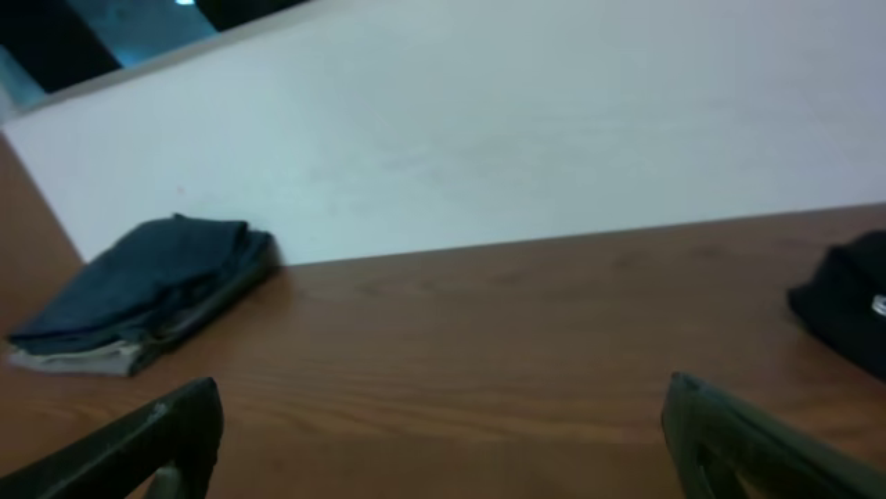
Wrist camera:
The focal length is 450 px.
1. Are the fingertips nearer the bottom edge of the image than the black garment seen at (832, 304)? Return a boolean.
True.
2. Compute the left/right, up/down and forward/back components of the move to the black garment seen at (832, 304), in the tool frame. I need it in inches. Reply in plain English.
In the end effector's own frame, reaching the black garment seen at (832, 304) takes a move of 11.6 in to the right, 4.2 in down and 8.5 in forward.
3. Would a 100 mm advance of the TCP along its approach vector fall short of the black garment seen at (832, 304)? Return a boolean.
True
